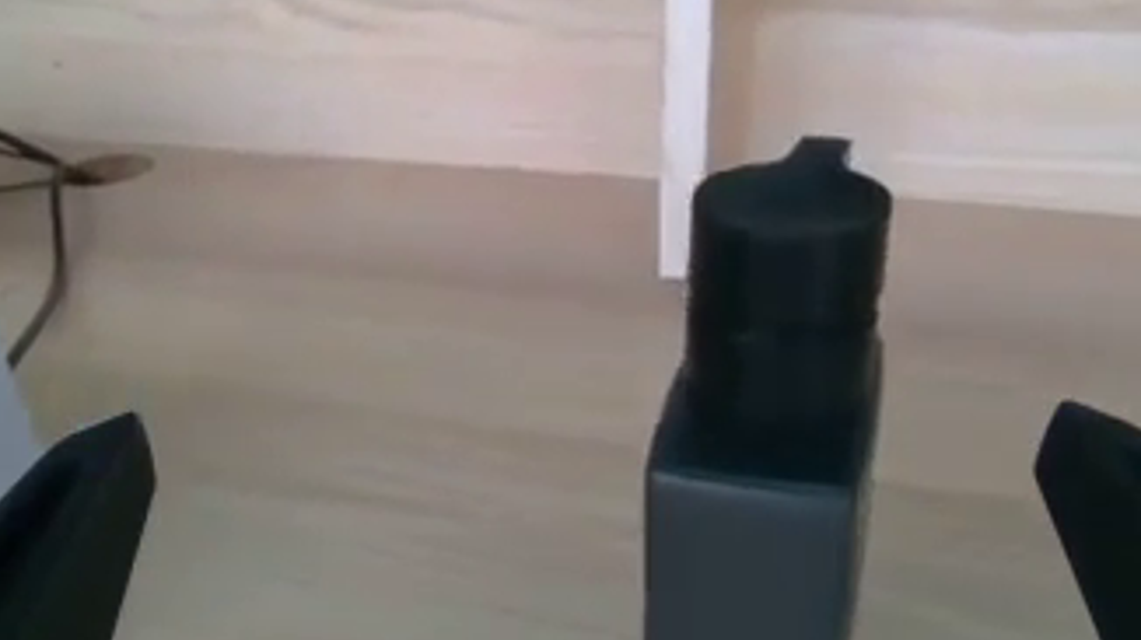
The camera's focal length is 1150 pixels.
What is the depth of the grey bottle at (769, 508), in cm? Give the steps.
Physical span ≈ 3.4 cm
Endpoints: (646, 494), (862, 520)
Apparent span = √((862 − 646)² + (520 − 494)²) = 218 px
Depth = focal length × physical span / apparent span = 1150 × 3.4 / 218 = 17.9 cm
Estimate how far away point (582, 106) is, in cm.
53.0
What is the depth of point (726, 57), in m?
0.452
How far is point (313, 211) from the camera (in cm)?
54.2
